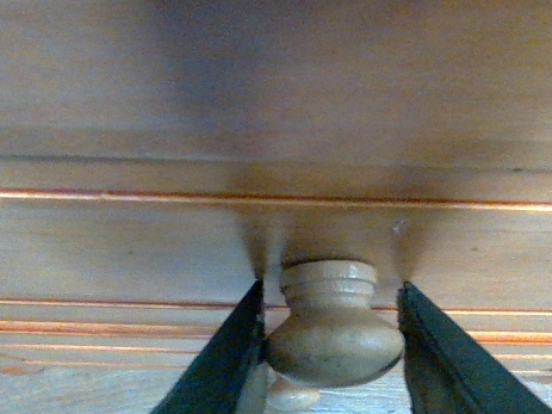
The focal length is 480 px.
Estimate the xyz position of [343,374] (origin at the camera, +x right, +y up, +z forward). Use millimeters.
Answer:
(12, -29, 84)

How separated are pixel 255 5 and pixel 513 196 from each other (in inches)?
1.77

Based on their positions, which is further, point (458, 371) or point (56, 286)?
point (56, 286)

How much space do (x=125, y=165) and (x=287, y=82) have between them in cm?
2.5

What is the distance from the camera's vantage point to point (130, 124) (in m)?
0.05

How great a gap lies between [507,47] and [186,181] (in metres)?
0.04

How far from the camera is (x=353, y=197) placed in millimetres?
65

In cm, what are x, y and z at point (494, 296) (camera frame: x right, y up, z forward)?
(4.9, -2.0, 10.7)

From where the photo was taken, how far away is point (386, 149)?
0.06 meters

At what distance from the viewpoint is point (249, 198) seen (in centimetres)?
6.6

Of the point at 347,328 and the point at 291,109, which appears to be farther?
the point at 347,328

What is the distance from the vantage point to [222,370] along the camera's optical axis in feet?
0.24

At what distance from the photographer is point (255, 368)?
85 mm

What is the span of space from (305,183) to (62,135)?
0.099 ft

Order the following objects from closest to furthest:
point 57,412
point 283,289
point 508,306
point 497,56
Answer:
point 497,56 → point 283,289 → point 508,306 → point 57,412

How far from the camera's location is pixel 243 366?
0.08 m

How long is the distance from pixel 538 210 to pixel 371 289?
34mm

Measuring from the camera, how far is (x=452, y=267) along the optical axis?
0.298 ft

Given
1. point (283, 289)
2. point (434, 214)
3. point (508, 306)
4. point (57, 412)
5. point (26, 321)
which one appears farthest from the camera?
point (57, 412)

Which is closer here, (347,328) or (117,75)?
(117,75)

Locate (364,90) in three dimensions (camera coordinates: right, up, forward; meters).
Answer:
(0.009, 0.012, 0.048)

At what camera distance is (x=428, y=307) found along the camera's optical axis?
0.08 meters
